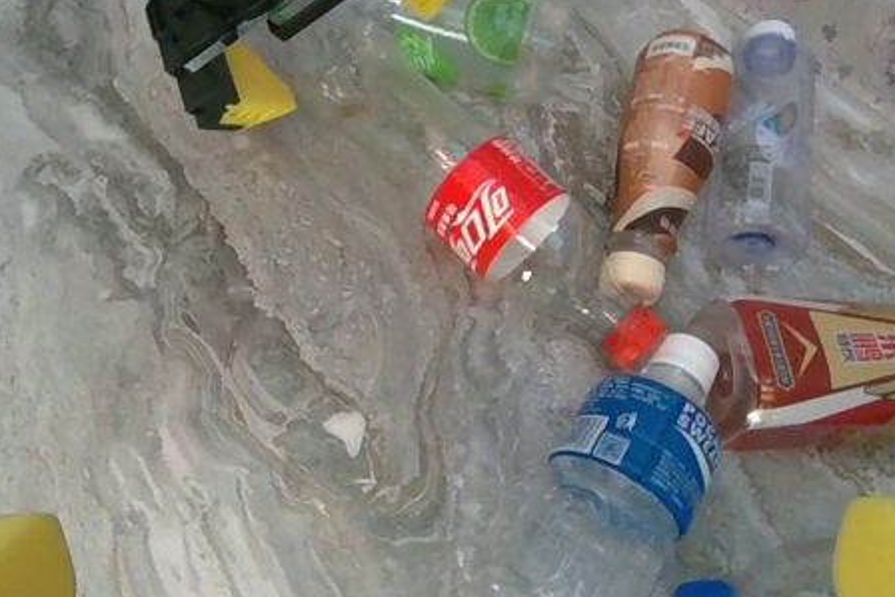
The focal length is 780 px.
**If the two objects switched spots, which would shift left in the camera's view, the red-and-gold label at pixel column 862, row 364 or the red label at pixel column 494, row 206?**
the red-and-gold label

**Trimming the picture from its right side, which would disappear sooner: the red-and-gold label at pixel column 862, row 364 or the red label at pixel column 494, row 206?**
the red-and-gold label

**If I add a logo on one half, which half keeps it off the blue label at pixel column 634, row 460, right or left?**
left

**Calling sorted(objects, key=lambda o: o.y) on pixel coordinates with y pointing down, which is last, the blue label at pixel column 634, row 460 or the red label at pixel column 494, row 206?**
the blue label

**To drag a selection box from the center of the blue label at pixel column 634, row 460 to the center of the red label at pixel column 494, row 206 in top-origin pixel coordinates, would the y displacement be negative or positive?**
negative

